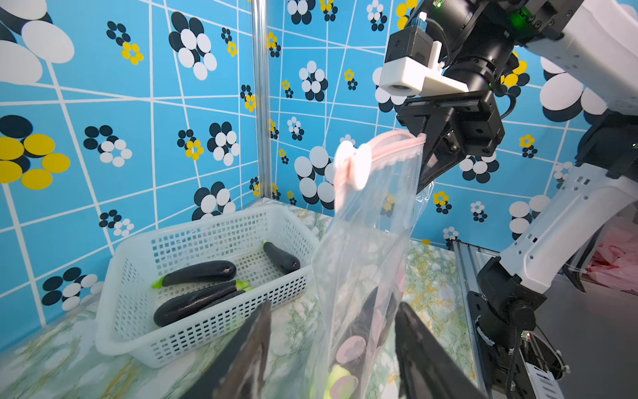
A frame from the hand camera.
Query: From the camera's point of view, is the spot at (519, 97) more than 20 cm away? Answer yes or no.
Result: yes
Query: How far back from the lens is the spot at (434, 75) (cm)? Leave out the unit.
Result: 19.9
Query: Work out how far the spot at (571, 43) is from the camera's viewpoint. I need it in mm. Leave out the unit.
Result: 235
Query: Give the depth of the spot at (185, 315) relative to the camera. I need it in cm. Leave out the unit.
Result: 40.4
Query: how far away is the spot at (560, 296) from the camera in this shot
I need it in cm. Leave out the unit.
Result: 55.2
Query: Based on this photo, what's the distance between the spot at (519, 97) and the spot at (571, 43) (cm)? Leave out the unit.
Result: 42.7
